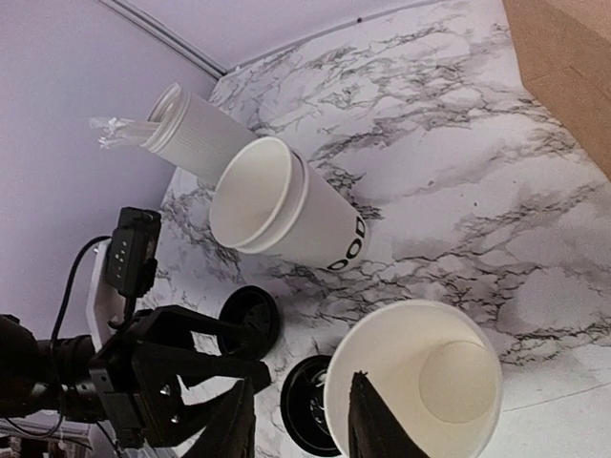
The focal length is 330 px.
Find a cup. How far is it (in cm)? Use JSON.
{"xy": [277, 209], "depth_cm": 20.6}
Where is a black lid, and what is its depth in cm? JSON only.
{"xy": [302, 407], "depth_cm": 26.5}
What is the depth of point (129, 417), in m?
0.15
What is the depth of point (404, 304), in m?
0.14
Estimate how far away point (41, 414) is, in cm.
53.8
